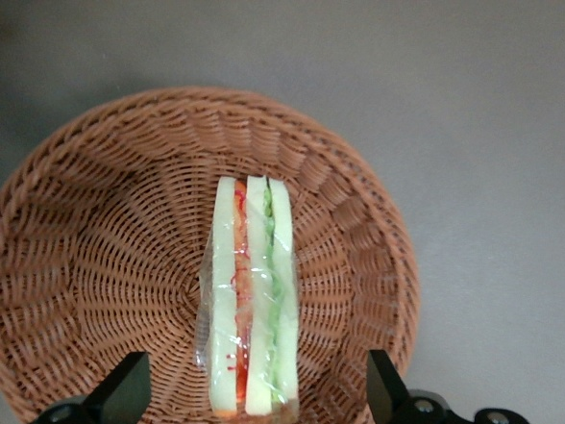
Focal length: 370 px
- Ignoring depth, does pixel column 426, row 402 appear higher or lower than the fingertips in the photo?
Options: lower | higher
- lower
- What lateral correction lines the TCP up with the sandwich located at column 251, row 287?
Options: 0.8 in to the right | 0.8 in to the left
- 0.8 in to the left
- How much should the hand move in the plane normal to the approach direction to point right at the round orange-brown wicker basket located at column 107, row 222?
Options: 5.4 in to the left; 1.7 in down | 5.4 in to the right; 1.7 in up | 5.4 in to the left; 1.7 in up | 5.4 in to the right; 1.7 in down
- 5.4 in to the left; 1.7 in up
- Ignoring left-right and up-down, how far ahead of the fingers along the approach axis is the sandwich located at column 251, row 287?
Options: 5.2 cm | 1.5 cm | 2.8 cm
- 5.2 cm
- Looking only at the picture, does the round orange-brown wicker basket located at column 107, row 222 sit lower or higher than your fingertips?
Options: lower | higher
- higher
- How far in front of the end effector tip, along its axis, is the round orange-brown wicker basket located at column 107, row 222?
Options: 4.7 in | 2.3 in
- 4.7 in
